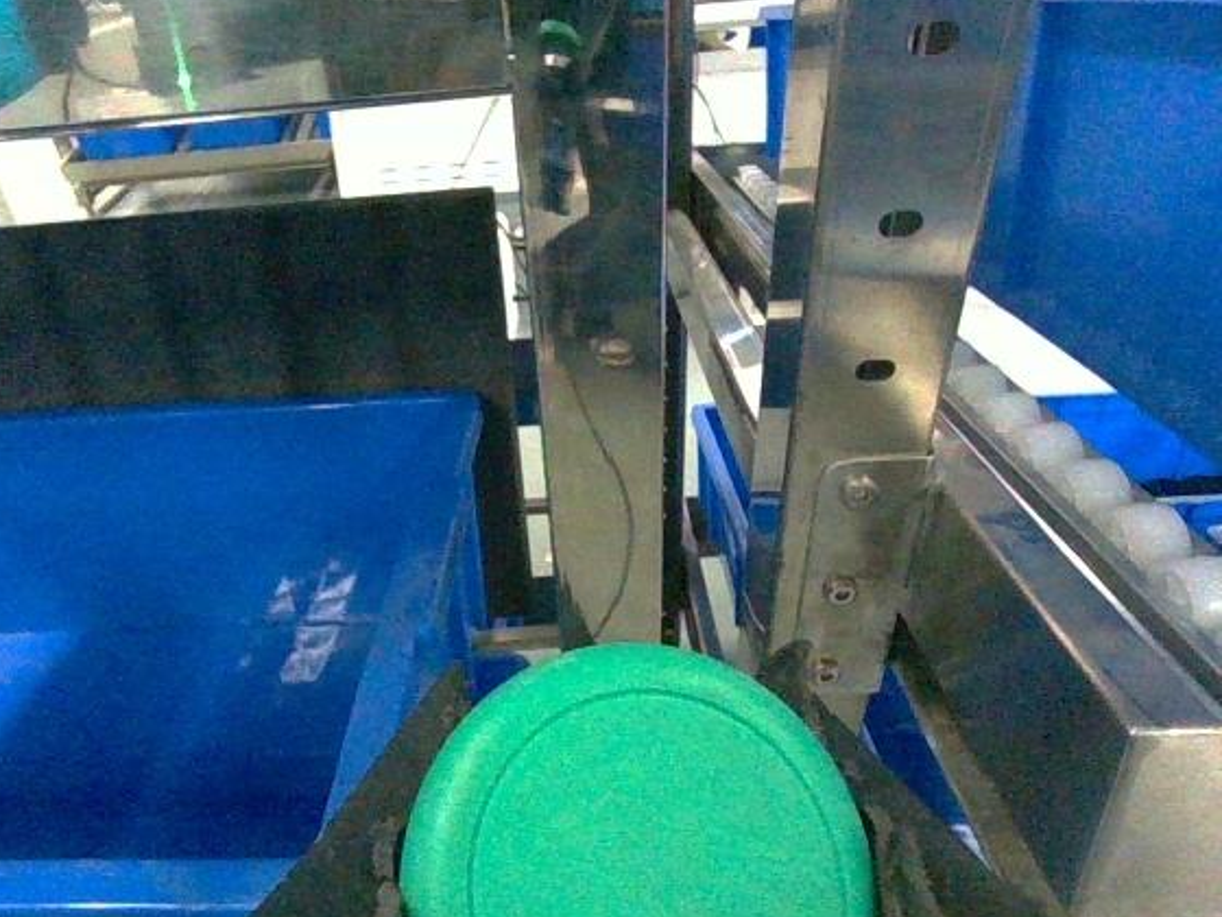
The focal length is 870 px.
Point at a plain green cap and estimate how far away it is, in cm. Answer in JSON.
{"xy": [633, 828], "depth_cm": 7.0}
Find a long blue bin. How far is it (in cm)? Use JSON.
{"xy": [134, 638], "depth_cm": 59.5}
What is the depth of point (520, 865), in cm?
6.8
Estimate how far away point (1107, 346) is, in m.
0.439
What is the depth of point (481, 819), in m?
0.069
